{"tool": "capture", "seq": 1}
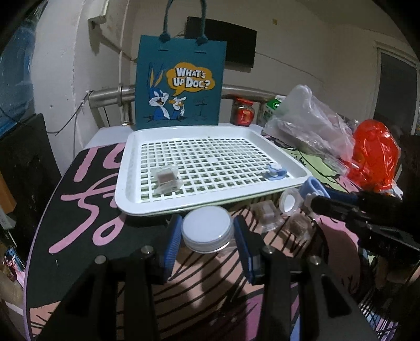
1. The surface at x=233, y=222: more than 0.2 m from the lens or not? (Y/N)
N.
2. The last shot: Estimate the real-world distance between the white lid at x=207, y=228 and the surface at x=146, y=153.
0.240 m.
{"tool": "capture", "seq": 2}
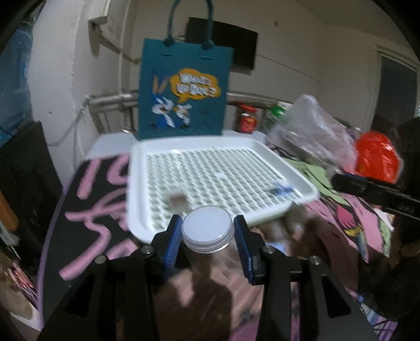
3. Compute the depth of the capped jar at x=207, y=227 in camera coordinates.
0.109 m.
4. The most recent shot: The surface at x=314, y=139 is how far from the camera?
0.423 m.
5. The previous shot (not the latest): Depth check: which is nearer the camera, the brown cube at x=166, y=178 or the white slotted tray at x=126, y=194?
The white slotted tray.
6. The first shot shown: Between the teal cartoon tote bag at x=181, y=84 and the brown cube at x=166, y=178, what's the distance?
0.334 m.
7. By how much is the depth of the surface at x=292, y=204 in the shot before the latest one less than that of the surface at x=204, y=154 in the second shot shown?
0.144 m.
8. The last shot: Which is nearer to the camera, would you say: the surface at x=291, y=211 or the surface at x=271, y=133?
The surface at x=291, y=211.
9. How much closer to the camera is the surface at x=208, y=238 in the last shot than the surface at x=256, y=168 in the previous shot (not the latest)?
0.192 m.
